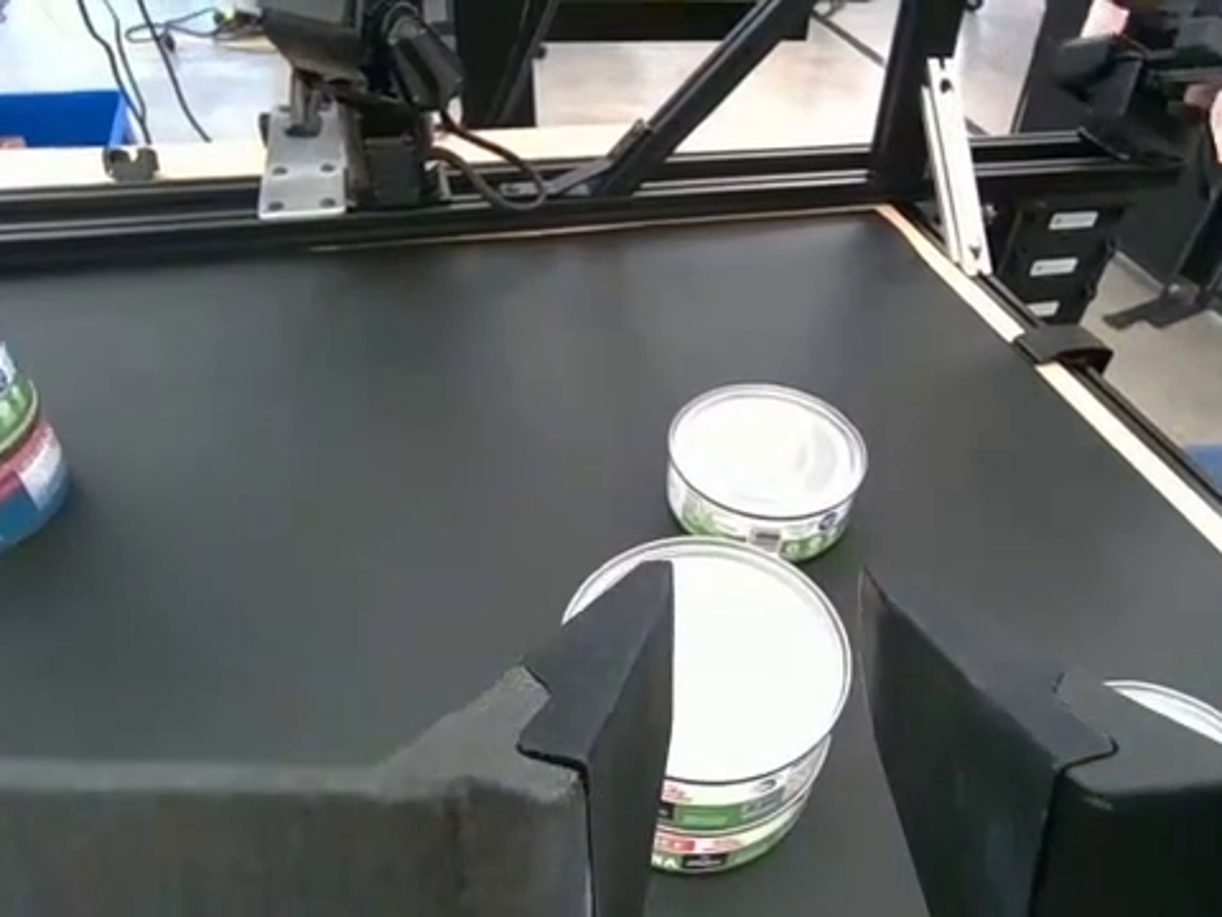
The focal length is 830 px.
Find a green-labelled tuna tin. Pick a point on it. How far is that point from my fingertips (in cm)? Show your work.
Where the fingertips would meet: pixel (768, 610), depth ≈ 11.0 cm
Green-labelled tuna tin: pixel (767, 447), depth ≈ 35.7 cm
Forward = object depth − fingertip depth = 35.7 − 11.0 = 24.7 cm
Right of the fingertips ≈ 2.2 cm
Down from the fingertips ≈ -2.7 cm
Straight-line distance = √(forward² + right² + down²) = √(24.7² + 2.2² + (-2.7)²) = 24.9 cm
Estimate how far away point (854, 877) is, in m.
0.258
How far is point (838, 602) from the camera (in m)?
0.340
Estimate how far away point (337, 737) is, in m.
0.279
